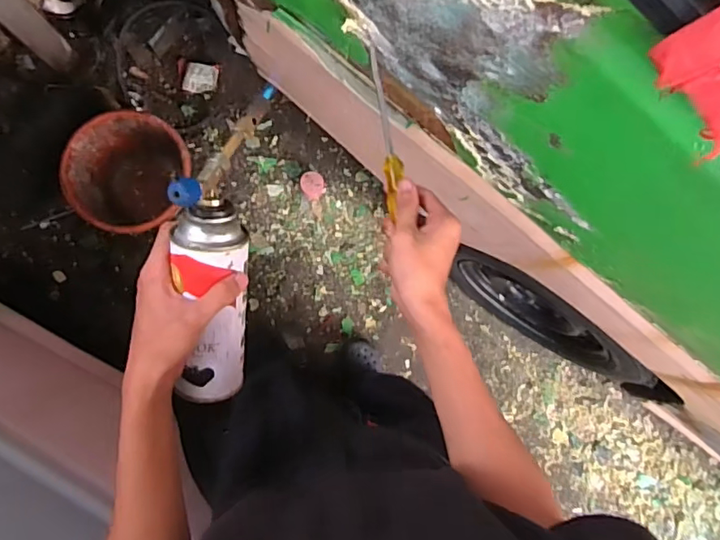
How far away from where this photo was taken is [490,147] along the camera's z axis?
58.0cm

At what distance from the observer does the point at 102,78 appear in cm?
134.4

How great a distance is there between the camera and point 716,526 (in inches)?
61.39

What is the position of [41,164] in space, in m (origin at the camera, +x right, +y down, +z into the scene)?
(-0.760, -0.253, 1.281)

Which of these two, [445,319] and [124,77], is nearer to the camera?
[445,319]

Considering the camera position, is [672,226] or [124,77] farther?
[124,77]

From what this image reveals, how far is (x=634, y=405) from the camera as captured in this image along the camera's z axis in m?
1.519

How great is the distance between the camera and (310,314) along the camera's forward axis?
142.3 centimetres

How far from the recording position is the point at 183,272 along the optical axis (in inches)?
17.90

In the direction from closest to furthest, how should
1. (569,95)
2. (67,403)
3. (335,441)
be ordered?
1. (569,95)
2. (335,441)
3. (67,403)

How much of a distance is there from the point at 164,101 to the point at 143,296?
1103mm

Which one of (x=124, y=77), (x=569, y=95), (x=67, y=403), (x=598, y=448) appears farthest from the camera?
(x=598, y=448)

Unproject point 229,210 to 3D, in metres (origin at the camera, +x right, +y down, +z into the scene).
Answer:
(-0.110, -0.050, 0.452)

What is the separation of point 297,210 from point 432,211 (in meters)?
0.951

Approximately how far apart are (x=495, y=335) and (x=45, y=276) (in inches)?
46.42

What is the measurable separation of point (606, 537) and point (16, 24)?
1369mm

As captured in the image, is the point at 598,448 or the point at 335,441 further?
the point at 598,448

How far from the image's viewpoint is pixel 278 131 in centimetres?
144.1

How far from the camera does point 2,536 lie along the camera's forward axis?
534mm

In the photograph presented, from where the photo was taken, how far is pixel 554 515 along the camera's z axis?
0.460 m

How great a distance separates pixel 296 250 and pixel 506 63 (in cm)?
104.1

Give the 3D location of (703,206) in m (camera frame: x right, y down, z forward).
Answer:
(0.282, -0.052, 0.441)

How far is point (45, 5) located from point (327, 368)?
1128mm
